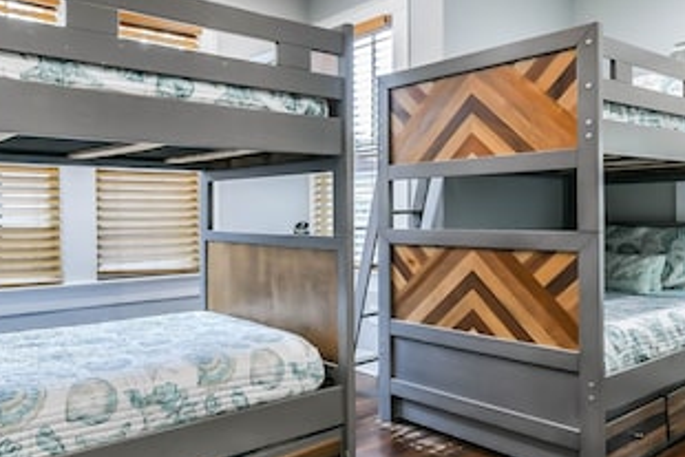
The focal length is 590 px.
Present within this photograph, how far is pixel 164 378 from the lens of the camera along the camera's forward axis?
1790 millimetres

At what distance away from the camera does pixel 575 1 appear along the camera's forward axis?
471 cm

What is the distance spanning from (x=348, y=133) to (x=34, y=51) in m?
1.14

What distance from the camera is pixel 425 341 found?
3075mm

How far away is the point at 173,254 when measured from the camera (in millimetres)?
3962

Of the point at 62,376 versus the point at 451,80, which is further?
the point at 451,80

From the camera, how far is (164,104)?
5.49ft

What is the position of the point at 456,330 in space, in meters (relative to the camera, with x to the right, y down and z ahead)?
(0.51, 0.48, 2.95)

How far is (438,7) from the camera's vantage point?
3709 millimetres

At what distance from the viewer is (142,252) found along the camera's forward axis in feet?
12.4

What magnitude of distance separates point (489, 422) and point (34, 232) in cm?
265

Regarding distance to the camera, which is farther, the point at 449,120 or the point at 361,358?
the point at 361,358

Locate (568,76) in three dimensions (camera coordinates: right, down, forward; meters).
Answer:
(0.88, -0.62, 2.55)

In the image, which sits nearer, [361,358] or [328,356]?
[328,356]

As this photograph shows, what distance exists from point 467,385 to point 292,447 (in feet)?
3.66

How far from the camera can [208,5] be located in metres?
1.81

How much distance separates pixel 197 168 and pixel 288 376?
130 centimetres

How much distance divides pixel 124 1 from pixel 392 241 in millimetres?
1962

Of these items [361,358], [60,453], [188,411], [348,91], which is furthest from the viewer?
[361,358]

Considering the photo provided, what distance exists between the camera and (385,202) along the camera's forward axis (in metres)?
3.27

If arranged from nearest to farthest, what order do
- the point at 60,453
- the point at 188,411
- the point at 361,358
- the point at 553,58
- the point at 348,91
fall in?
1. the point at 60,453
2. the point at 188,411
3. the point at 348,91
4. the point at 553,58
5. the point at 361,358

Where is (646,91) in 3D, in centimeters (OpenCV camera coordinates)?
(129, -60, 281)

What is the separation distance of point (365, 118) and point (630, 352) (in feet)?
7.60
